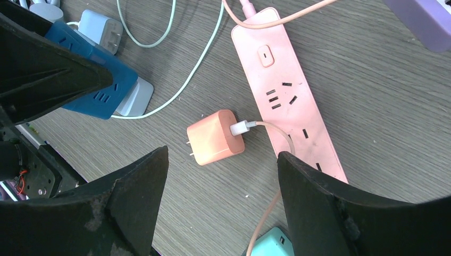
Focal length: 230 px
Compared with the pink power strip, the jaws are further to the left in the image.
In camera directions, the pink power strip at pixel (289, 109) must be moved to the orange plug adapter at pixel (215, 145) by 6.1 cm to the left, 3.0 cm down and 2.2 cm forward.
